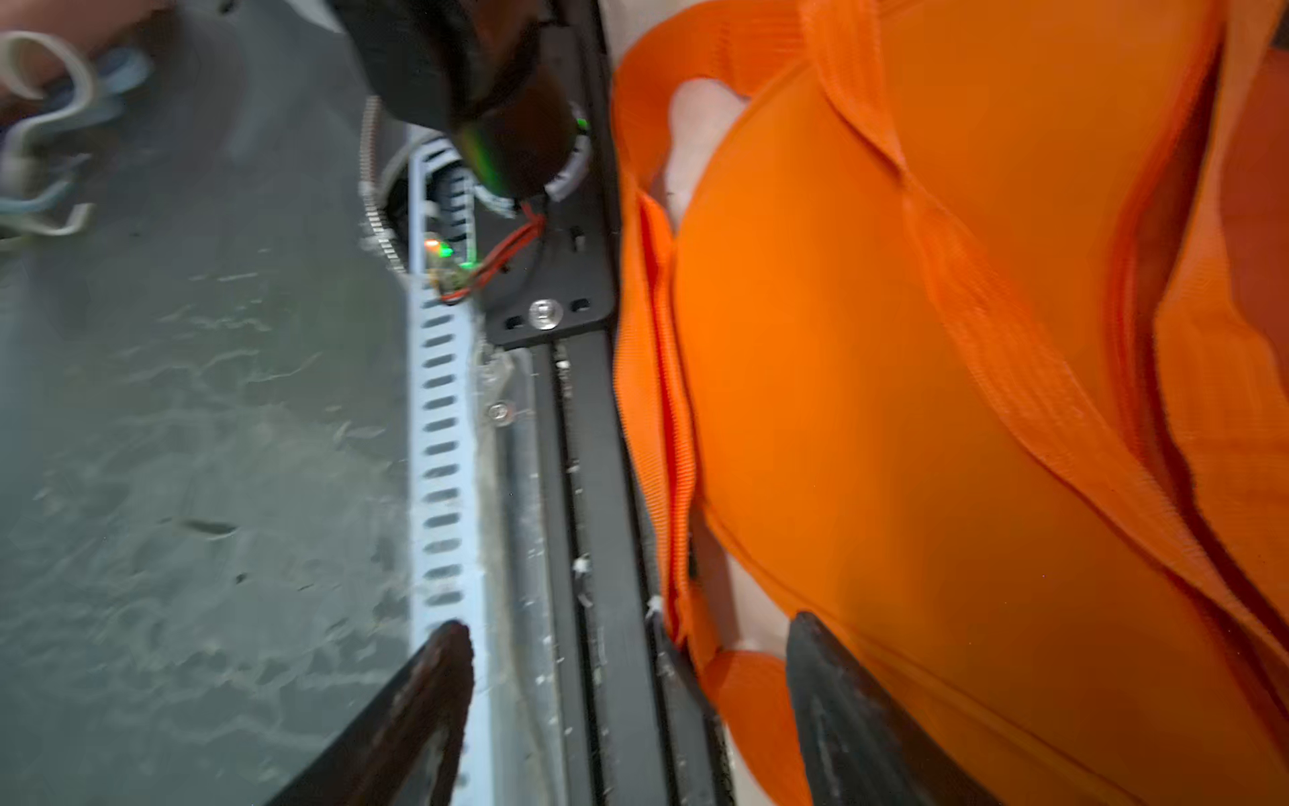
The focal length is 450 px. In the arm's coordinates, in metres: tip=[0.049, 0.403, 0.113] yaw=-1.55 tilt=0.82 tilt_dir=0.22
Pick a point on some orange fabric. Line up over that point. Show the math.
Orange fabric: at (905, 348)
Going straight down, the gripper lands at: (671, 609)
Offset right in the image ≈ 0.091 m
Offset up in the image ≈ 0.086 m
Image right, in the arm's axes = (cos(yaw), sin(yaw)) = (cos(-1.55), sin(-1.55)) = (0.021, -1.000)
Image up, in the arm's axes = (-sin(yaw), cos(yaw)) = (1.000, 0.021)
Move = offset right × image right + offset up × image up = 0.091 × (0.021, -1.000) + 0.086 × (1.000, 0.021) = (0.088, -0.089) m
Goal = tip + move = (0.049, 0.403) + (0.088, -0.089) = (0.137, 0.314) m
Distance to move = √(0.088² + (-0.089)²) = 0.125 m
Already lined up (within 0.02 m)? 0.125 ≥ 0.02, so no
